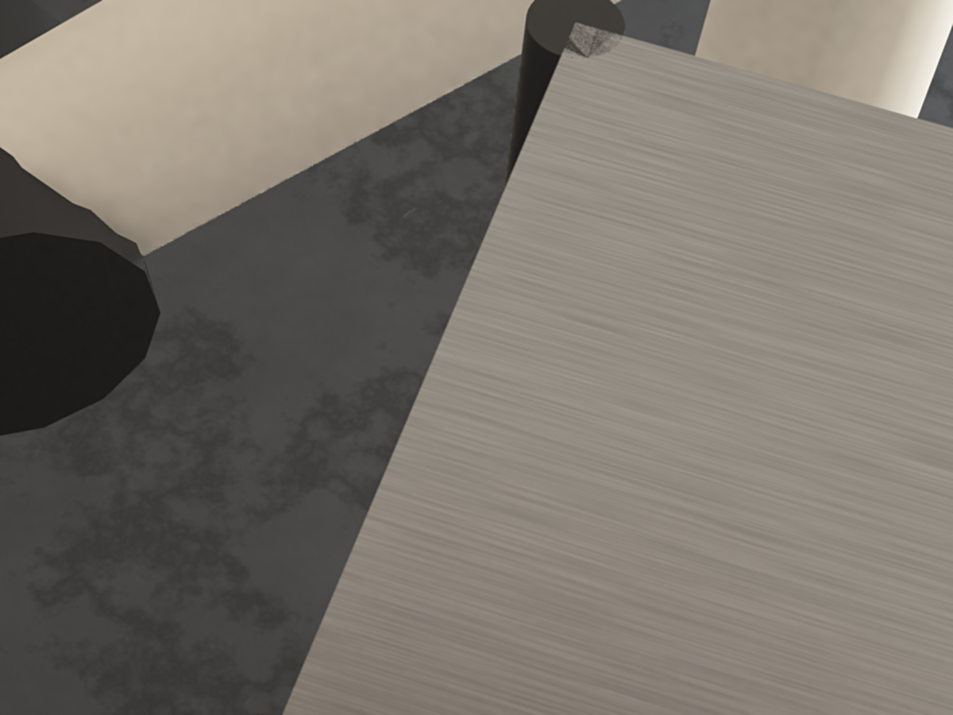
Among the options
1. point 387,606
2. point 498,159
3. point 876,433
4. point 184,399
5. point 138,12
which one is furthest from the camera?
point 498,159

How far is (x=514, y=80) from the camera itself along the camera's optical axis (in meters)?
1.556

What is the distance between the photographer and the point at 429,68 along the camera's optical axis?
2.577 ft

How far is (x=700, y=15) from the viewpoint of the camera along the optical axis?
1600 mm

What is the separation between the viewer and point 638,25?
1.591 m

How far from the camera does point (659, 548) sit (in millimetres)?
461

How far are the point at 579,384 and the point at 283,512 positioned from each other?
0.890m

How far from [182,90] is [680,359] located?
13.22 inches

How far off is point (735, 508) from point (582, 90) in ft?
0.320

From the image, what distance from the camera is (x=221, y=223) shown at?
1.473 metres

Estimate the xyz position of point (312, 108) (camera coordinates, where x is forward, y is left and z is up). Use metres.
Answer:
(0.791, 0.046, 0.070)

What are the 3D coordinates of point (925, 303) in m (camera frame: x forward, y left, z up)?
(0.499, -0.080, 0.010)

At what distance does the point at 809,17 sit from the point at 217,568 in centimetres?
61.1

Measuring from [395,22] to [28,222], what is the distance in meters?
0.120

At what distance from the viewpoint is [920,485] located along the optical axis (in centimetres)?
47.3

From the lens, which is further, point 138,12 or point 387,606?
point 138,12

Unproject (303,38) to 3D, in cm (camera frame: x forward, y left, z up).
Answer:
(77.9, 4.8, 8.9)

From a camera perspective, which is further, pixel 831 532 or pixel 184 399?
pixel 184 399

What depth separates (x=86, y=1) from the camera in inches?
61.71

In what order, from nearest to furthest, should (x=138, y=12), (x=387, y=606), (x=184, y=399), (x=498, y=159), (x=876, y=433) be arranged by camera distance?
1. (x=387, y=606)
2. (x=876, y=433)
3. (x=138, y=12)
4. (x=184, y=399)
5. (x=498, y=159)

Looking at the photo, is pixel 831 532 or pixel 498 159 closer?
pixel 831 532

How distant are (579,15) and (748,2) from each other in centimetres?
28.9

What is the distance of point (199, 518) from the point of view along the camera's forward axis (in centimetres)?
135.5
